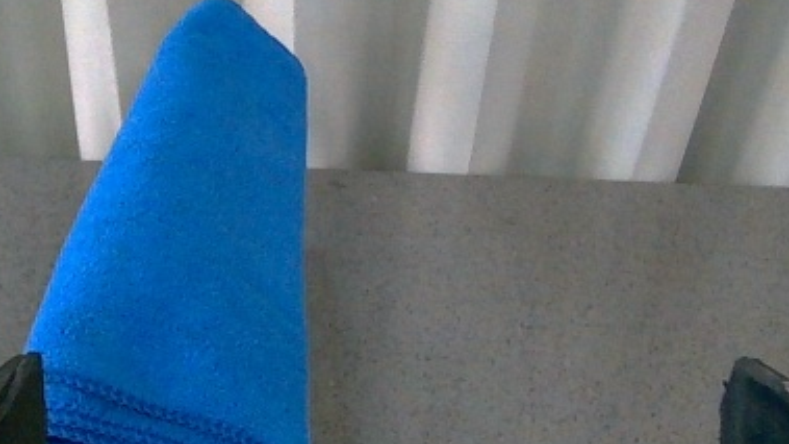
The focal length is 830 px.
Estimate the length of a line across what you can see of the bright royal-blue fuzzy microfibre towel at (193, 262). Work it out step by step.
Physical size ≈ 9.8 cm
Opposite edges: (59, 262), (300, 262)
Size in pixels = 300 - 59 = 241 px
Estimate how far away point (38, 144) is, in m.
0.747
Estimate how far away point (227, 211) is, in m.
0.344
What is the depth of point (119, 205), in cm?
32.2
